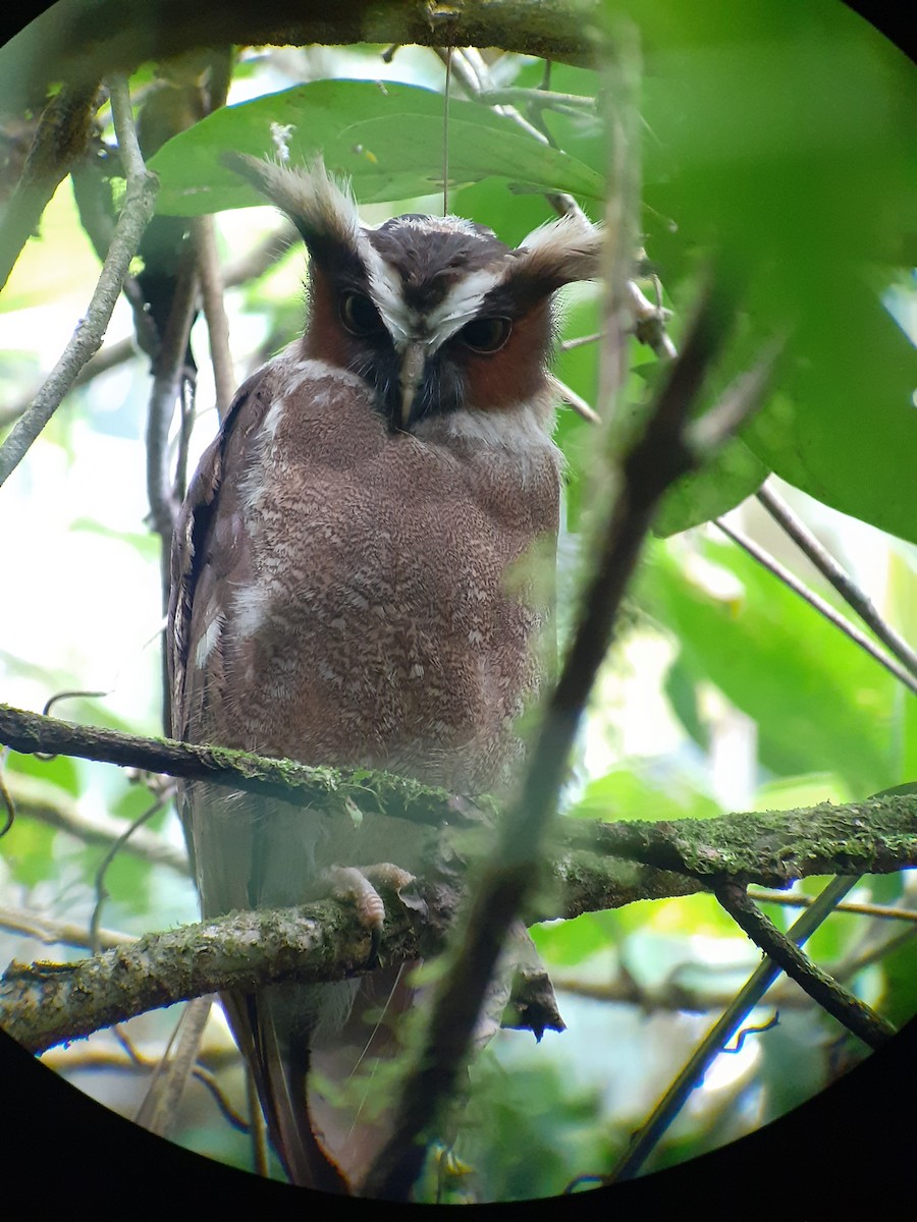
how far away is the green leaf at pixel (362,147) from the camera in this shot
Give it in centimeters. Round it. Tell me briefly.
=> It's roughly 62 cm from the lens.
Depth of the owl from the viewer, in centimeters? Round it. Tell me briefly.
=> 69 cm or so.
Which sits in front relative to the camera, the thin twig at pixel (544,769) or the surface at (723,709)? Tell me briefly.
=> The thin twig at pixel (544,769), I think.
